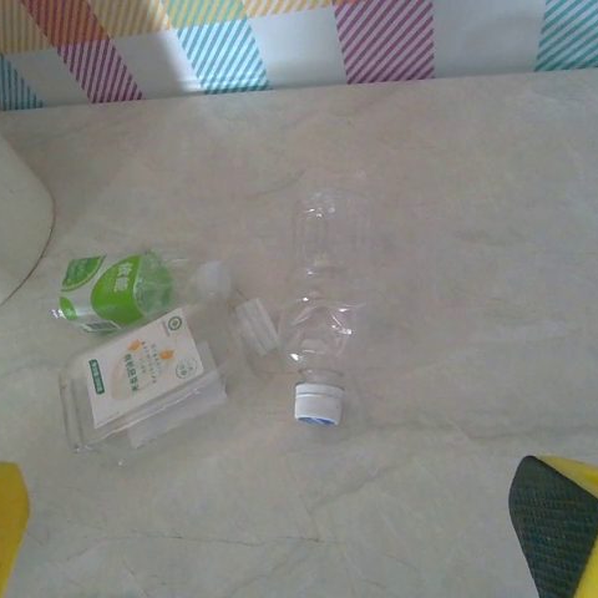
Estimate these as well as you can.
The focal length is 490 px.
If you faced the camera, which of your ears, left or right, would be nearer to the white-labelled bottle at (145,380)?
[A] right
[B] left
A
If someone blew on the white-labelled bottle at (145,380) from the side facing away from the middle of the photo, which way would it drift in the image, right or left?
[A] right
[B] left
A
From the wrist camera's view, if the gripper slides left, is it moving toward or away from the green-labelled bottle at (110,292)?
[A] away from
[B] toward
B
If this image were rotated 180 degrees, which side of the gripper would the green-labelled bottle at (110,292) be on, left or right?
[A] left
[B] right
B
